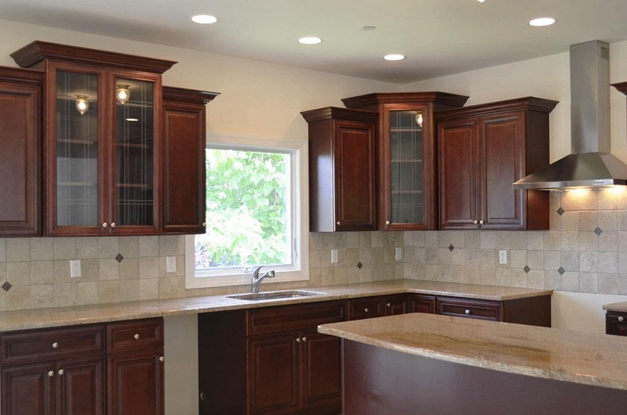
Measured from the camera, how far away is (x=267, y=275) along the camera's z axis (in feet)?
17.1

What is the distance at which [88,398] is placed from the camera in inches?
157

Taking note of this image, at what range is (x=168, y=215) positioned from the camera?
4.67m

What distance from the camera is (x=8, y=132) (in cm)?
398

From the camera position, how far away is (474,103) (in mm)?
6043

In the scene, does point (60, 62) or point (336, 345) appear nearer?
point (60, 62)

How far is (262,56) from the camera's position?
541 cm

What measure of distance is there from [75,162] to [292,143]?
204 centimetres

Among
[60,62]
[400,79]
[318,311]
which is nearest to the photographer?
[60,62]

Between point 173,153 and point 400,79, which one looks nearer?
point 173,153

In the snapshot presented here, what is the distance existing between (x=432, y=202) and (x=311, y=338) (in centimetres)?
164

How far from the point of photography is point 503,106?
5.38 meters

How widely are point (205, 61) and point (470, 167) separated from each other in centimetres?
226

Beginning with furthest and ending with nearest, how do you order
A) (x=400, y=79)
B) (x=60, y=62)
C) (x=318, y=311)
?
(x=400, y=79)
(x=318, y=311)
(x=60, y=62)

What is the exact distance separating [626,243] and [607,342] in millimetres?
2250

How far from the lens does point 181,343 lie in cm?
505

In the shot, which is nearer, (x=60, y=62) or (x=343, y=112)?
(x=60, y=62)

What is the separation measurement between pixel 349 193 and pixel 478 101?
1.41m

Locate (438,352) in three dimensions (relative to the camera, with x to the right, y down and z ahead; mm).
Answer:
(522, 607, 2884)

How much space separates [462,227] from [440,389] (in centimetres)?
273

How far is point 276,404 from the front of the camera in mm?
4821

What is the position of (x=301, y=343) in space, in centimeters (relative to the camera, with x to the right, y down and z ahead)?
(-9, 98, 495)

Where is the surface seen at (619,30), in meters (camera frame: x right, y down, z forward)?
(2.10, -1.21, 4.81)
